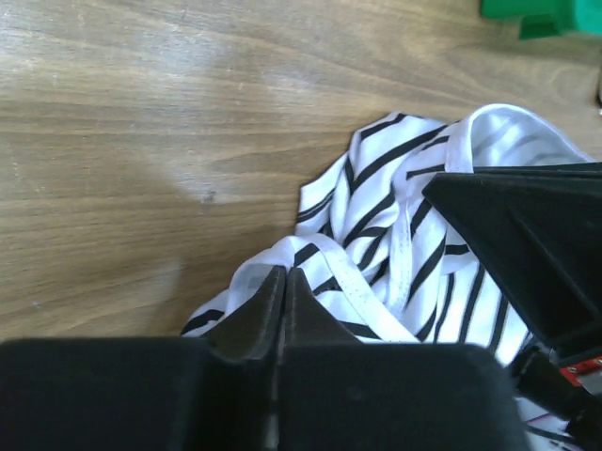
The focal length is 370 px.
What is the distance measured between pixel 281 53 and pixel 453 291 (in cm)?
15.5

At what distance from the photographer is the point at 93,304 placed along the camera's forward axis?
152mm

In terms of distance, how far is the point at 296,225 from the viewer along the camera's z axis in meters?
0.198

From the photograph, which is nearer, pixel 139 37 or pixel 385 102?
pixel 139 37

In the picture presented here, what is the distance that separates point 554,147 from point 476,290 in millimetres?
87

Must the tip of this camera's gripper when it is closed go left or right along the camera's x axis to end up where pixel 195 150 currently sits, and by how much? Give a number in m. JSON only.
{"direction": "left", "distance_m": 0.040}

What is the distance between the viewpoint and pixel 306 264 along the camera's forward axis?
157 millimetres

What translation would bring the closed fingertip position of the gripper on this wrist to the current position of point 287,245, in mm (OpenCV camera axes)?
(-1, -12, 10)

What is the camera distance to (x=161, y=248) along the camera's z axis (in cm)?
16.1

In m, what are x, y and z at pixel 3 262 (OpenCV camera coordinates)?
(-0.107, 0.012, 0.130)

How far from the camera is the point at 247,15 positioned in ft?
0.503

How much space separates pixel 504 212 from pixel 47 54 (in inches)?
6.78

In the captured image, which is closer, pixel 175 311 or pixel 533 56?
pixel 175 311

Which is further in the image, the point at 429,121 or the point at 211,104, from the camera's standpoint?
the point at 429,121

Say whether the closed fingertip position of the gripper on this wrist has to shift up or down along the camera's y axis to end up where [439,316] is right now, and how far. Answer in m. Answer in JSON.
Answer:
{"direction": "down", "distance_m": 0.029}

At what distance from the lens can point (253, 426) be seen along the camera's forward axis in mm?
62

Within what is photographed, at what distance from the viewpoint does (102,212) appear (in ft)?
0.471

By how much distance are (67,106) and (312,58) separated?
10.8 centimetres

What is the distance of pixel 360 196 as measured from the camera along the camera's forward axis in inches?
7.49

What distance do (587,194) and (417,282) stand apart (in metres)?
0.077

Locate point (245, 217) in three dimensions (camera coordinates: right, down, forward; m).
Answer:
(-0.028, -0.006, 0.181)

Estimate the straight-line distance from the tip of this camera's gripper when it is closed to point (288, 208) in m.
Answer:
0.054

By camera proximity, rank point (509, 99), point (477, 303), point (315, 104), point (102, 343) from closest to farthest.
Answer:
point (102, 343) → point (315, 104) → point (477, 303) → point (509, 99)

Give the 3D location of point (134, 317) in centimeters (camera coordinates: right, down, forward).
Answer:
(-7.5, 3.9, 16.4)

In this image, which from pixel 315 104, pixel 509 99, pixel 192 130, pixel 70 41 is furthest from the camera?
pixel 509 99

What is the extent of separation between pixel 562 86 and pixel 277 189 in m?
0.303

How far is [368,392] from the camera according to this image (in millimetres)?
31
